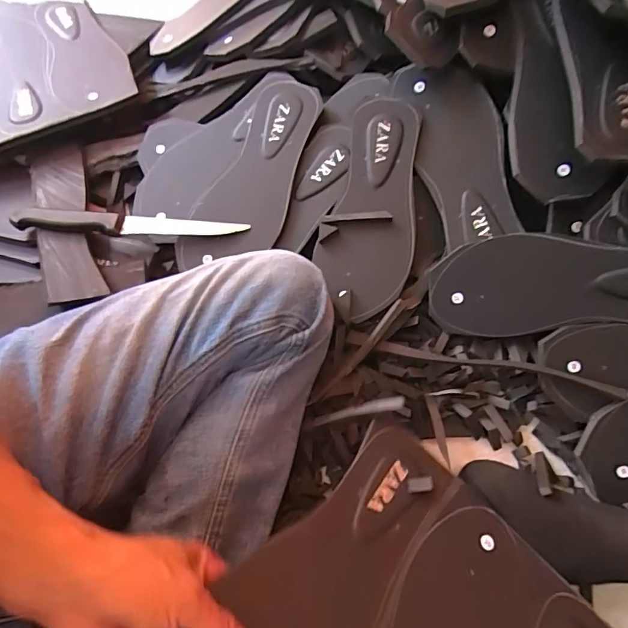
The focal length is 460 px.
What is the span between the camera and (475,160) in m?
0.509

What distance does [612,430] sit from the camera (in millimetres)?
424

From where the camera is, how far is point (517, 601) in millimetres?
340

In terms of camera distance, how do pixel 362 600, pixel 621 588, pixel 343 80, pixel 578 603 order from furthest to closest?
pixel 343 80, pixel 621 588, pixel 578 603, pixel 362 600

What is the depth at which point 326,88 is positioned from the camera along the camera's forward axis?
54.7 cm

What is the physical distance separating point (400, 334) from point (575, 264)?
0.179m

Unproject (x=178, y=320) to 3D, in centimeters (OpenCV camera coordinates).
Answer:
(-11.1, 0.5, 37.5)

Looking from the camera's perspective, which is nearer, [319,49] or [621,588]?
[621,588]

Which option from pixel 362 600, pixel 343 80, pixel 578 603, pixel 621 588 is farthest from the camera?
pixel 343 80

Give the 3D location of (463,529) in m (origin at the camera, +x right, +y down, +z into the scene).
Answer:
(0.118, 0.170, 0.360)

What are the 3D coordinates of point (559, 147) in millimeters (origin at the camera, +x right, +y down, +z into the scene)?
(236, -159, 438)

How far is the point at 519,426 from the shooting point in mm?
467

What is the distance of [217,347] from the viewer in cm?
36.9

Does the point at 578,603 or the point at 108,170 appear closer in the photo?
the point at 578,603

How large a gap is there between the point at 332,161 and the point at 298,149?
0.041 m

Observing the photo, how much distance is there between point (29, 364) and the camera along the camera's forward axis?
360 millimetres

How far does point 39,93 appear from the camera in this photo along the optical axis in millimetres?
589

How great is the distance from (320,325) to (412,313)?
0.126 metres

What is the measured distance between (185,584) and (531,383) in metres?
0.379

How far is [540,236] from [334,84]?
29.7cm

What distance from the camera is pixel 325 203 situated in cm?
50.8

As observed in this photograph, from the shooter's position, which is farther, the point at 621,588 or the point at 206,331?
the point at 621,588

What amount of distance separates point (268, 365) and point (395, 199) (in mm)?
223
